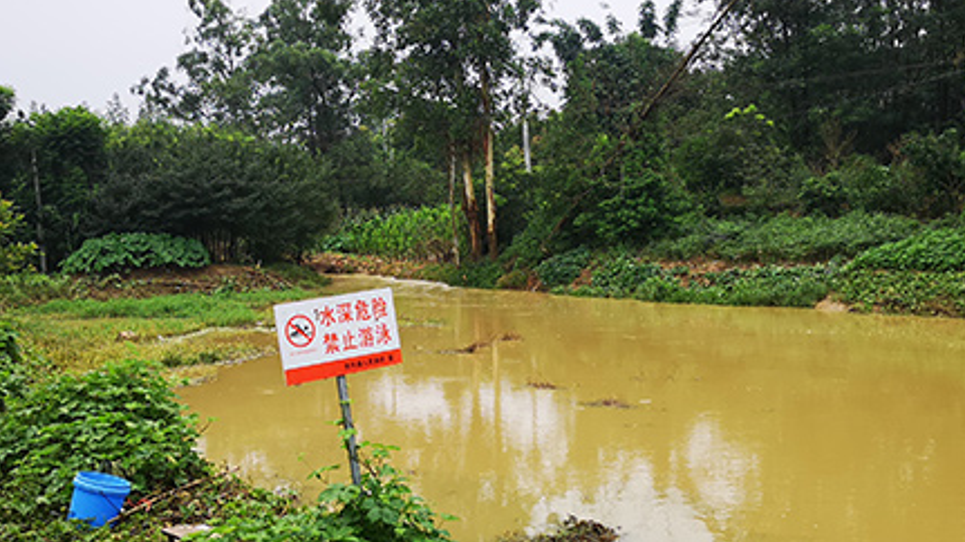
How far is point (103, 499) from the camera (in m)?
3.593
